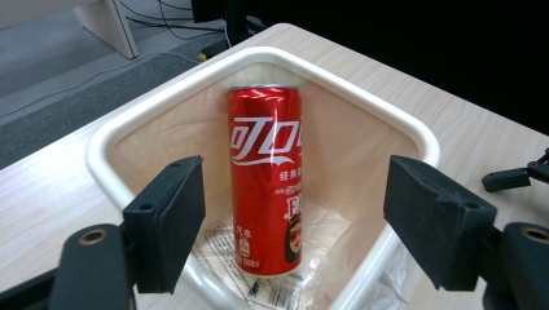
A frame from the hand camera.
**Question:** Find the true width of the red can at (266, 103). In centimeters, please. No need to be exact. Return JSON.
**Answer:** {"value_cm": 5}

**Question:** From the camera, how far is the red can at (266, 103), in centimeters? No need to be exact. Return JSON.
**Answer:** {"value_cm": 19}

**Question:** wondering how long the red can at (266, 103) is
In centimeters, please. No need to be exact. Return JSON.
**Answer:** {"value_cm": 14}

